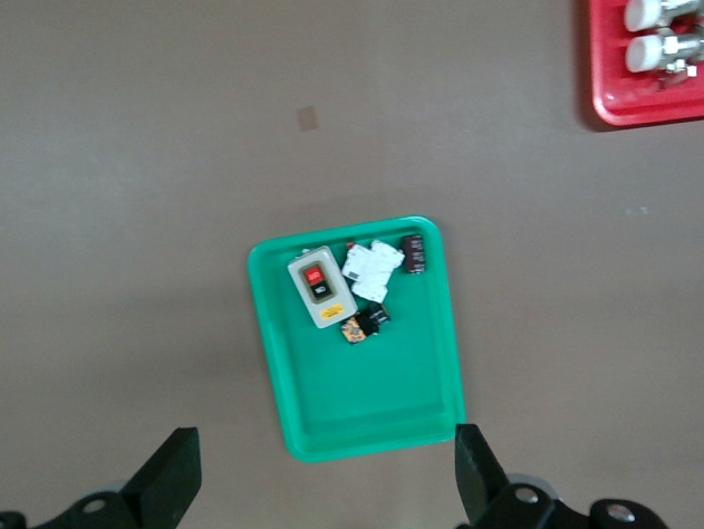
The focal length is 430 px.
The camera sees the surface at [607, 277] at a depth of 617 mm.
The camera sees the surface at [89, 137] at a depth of 586 mm.
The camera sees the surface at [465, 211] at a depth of 603 mm.
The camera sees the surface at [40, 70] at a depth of 572 mm.
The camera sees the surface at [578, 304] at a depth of 623 mm.
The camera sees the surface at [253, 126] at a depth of 584 mm.
